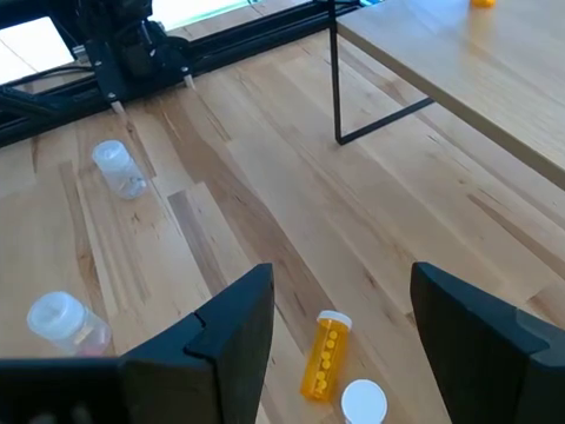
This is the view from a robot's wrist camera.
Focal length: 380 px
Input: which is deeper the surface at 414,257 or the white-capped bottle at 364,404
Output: The surface at 414,257
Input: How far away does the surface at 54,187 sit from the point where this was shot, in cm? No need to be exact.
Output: ~48 centimeters
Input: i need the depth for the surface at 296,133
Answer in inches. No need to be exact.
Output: ~19 inches
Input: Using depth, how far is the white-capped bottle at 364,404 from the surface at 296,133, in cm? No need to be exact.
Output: ~34 centimeters
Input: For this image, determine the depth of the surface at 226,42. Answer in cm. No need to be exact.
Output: ~63 centimeters
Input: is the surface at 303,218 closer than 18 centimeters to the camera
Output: No
